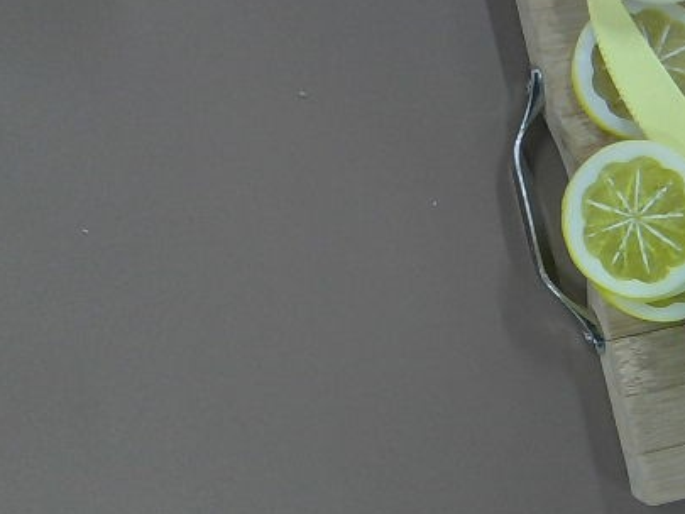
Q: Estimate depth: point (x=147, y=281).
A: It's about 12.7 inches away.
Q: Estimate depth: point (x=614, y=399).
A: It's about 12.1 inches away.
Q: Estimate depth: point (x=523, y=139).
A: It's about 12.6 inches away.
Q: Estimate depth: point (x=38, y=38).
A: It's about 13.1 inches away.
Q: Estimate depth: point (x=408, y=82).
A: It's about 13.0 inches away.
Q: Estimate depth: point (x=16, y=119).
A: It's about 13.0 inches away.
